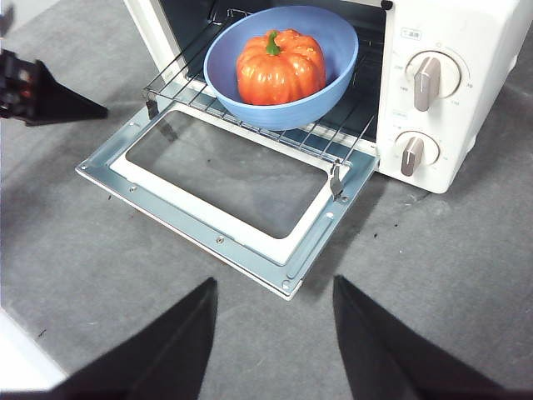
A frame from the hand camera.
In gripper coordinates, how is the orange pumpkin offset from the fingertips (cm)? Right 0.5 centimeters, up 6.3 centimeters, forward 22.9 centimeters.
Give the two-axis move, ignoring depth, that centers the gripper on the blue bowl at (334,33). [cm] Right 5.4 centimeters, up 8.8 centimeters.
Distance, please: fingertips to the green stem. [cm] 24.9 centimeters.
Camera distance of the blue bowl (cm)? 33.3 centimeters.
